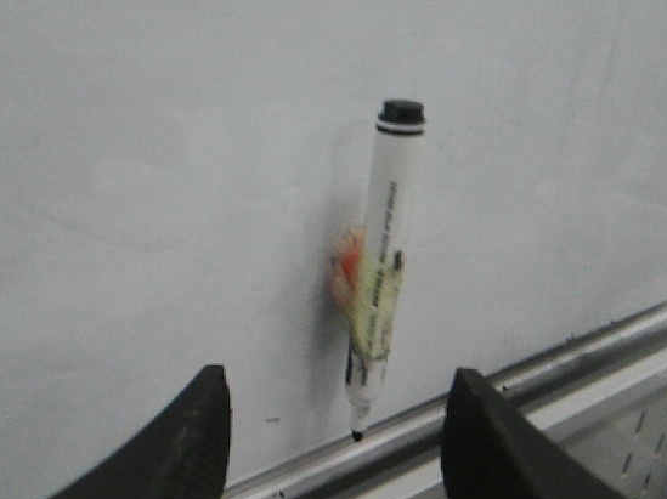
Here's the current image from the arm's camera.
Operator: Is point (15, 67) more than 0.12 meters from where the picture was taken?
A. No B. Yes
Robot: B. Yes
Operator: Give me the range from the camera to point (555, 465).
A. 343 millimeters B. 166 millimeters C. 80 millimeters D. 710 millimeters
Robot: C. 80 millimeters
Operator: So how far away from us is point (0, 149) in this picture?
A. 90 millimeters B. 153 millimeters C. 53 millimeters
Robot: B. 153 millimeters
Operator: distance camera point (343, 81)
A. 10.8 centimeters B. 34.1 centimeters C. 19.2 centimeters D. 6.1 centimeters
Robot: C. 19.2 centimeters
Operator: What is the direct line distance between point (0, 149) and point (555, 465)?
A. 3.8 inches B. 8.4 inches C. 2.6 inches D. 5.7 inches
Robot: D. 5.7 inches
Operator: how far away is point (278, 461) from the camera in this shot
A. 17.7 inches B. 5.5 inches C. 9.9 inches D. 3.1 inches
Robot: C. 9.9 inches
